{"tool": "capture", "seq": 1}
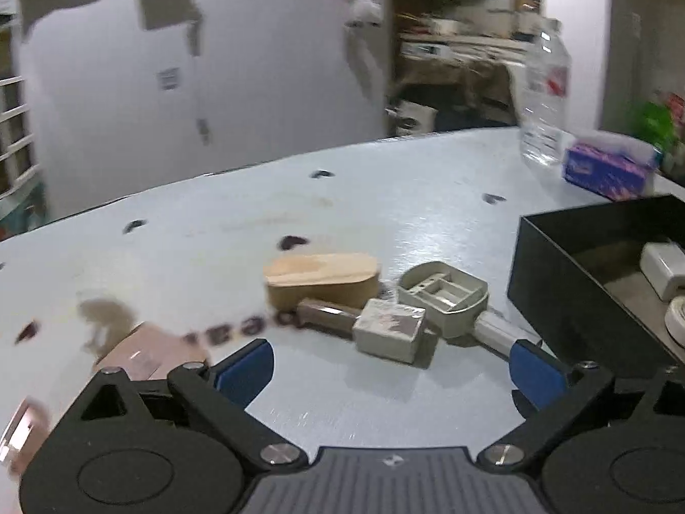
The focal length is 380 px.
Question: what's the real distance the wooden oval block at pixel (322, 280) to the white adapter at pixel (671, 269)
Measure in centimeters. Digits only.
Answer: 28.5

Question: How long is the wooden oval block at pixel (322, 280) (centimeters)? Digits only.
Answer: 8.2

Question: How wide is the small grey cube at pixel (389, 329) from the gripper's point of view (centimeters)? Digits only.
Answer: 4.2

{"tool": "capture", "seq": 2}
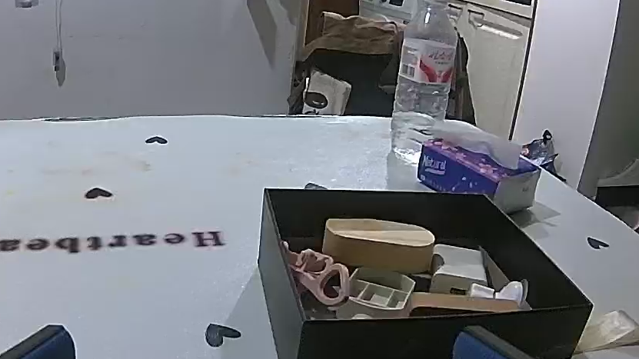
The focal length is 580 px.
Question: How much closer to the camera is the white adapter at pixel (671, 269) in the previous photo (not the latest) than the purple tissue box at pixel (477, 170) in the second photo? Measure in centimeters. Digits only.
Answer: 33.0

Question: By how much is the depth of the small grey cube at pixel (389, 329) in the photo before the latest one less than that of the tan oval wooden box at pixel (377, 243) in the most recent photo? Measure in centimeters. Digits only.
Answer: 20.3

